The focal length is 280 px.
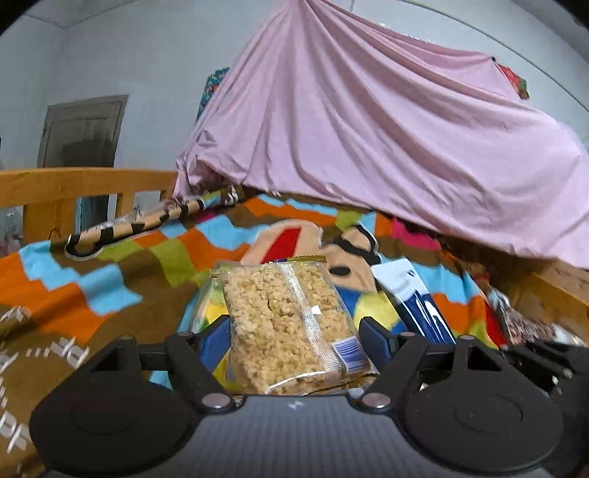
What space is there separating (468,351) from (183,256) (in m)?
0.423

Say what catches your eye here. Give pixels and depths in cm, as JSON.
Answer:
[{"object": "puffed-rice packet", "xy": [290, 324], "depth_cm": 14.6}]

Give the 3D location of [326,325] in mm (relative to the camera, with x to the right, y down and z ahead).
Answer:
(17, 40, 149)

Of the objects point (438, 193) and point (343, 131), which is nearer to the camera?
point (438, 193)

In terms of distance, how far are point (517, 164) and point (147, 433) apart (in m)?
0.877

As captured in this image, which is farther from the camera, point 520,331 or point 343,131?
point 343,131

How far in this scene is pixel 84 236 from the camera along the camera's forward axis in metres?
0.336

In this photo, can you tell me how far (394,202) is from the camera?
27.28 inches

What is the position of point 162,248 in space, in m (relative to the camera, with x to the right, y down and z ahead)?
(-0.200, -0.009, 0.376)

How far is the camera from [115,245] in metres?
0.389

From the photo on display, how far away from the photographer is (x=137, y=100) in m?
1.031

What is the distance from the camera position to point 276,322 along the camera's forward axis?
0.145 m

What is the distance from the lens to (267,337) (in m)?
0.138

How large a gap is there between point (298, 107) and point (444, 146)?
0.483m

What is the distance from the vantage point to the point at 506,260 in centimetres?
71.1

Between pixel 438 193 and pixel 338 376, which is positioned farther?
pixel 438 193

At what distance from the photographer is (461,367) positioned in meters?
0.067

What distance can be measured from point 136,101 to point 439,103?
52.24 inches
